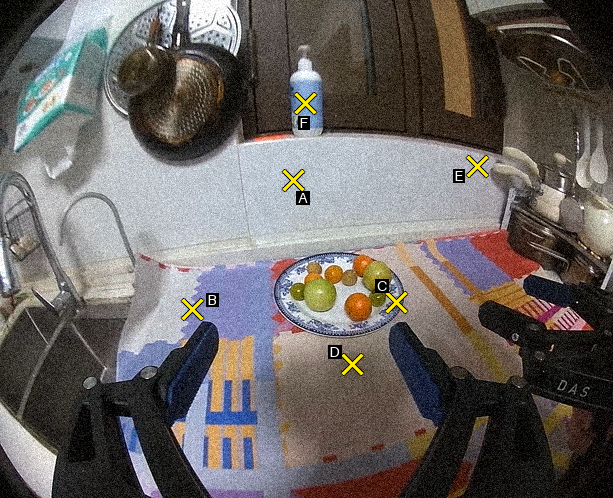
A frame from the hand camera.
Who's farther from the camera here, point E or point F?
point E
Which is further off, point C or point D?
point C
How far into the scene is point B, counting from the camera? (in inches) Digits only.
14.8
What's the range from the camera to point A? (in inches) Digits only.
16.7
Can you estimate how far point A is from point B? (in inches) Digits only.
11.8
